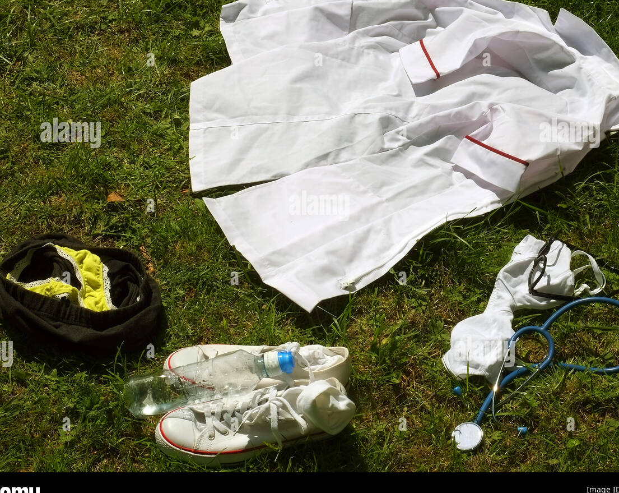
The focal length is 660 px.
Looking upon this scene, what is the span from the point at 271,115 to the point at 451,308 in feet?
4.19

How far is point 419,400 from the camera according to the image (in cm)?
268

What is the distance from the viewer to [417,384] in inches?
107

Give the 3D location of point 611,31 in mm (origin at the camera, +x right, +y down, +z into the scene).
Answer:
(1726, -1227, 3691)

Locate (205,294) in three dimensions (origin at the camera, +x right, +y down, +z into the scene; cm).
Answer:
(-46, 21, 290)

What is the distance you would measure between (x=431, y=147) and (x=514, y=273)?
750mm

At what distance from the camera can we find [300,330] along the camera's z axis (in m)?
2.81

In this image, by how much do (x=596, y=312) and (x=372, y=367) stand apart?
1.02 meters

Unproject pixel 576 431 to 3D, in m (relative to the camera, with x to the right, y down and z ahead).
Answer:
(1.07, 0.74, 2.63)

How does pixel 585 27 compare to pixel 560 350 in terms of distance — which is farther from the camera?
pixel 585 27

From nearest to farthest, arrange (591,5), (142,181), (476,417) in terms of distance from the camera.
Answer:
(476,417) → (142,181) → (591,5)

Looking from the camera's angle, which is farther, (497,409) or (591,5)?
(591,5)

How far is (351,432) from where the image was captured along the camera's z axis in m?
2.58

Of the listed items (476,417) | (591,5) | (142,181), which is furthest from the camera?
(591,5)

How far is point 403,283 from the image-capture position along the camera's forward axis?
2.91 metres

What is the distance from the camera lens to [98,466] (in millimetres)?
2529

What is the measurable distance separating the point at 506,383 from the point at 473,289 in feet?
1.47

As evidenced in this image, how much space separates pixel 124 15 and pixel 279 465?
8.61 feet

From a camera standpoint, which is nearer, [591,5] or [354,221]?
[354,221]

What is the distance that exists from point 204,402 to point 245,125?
4.49 ft

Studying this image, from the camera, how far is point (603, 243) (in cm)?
306

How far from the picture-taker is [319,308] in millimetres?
2850
